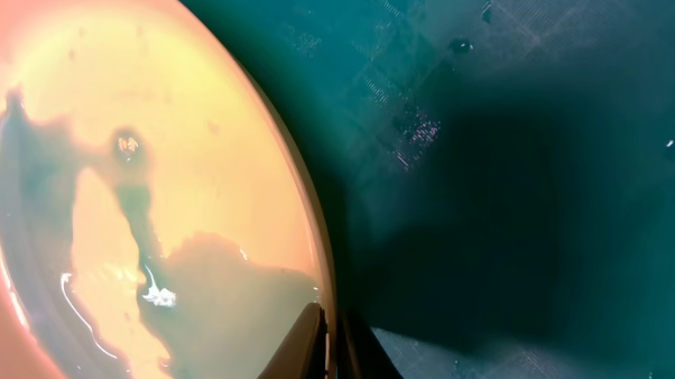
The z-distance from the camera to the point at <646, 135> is 0.073m.
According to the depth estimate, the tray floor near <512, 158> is 0.082m from the camera.
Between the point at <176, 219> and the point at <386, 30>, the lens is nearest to the point at <386, 30>.
